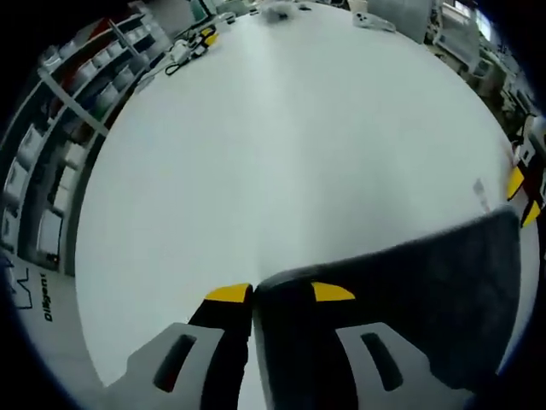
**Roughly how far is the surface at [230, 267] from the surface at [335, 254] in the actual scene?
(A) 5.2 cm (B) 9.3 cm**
(B)

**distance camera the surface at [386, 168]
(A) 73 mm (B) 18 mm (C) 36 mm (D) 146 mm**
(D)

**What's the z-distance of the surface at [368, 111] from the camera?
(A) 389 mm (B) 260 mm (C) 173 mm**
(C)

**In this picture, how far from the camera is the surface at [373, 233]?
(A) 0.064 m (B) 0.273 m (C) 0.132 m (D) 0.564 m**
(C)

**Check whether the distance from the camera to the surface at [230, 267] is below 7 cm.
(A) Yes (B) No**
(B)

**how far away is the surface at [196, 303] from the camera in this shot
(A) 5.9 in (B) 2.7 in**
(A)

